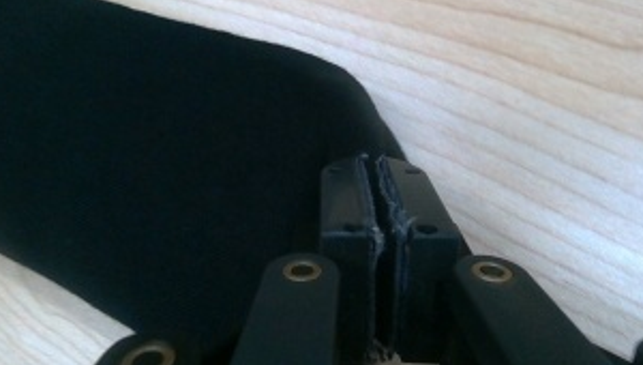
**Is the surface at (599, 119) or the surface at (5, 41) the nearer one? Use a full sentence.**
The nearer to the camera, of the surface at (599, 119) and the surface at (5, 41), is the surface at (599, 119).

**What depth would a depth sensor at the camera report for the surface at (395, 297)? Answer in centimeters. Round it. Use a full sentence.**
The surface at (395, 297) appears at a camera distance of 8 centimetres.

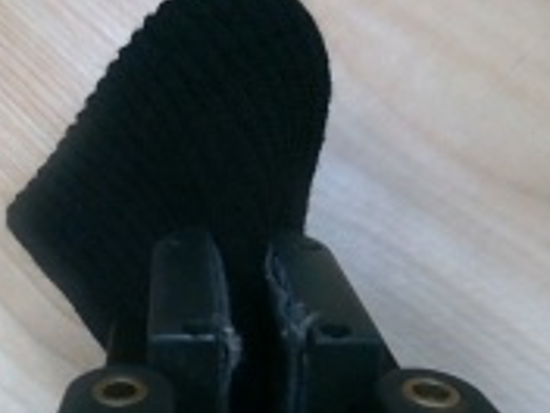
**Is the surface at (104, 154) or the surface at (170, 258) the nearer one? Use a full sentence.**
The nearer to the camera, of the surface at (104, 154) and the surface at (170, 258), is the surface at (170, 258).

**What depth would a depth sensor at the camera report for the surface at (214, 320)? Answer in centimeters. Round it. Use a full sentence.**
The surface at (214, 320) appears at a camera distance of 8 centimetres.

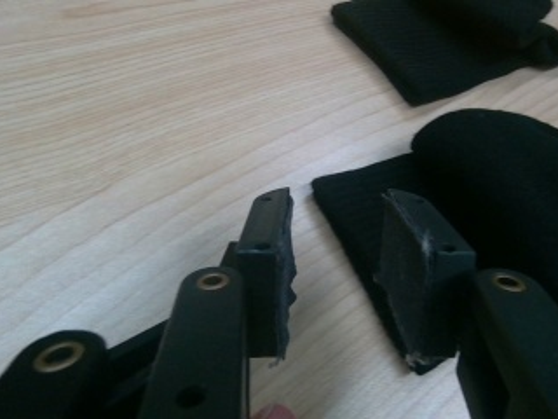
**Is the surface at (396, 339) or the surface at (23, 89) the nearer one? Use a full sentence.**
The nearer to the camera, of the surface at (396, 339) and the surface at (23, 89), is the surface at (396, 339).

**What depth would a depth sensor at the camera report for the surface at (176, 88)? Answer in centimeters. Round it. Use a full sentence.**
The surface at (176, 88) appears at a camera distance of 17 centimetres.

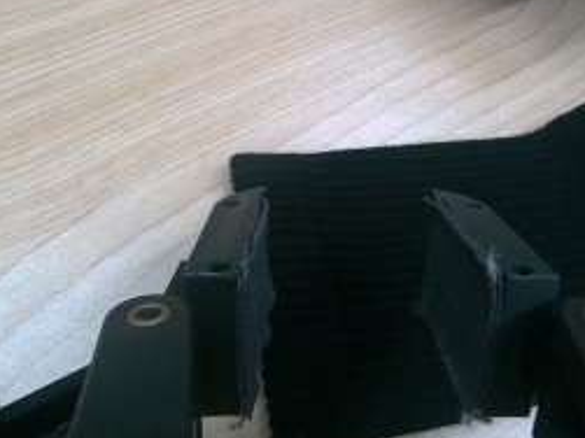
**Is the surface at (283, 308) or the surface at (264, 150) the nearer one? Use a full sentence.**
The nearer to the camera, of the surface at (283, 308) and the surface at (264, 150), is the surface at (283, 308).

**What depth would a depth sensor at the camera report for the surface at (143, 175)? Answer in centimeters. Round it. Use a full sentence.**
The surface at (143, 175) appears at a camera distance of 14 centimetres.

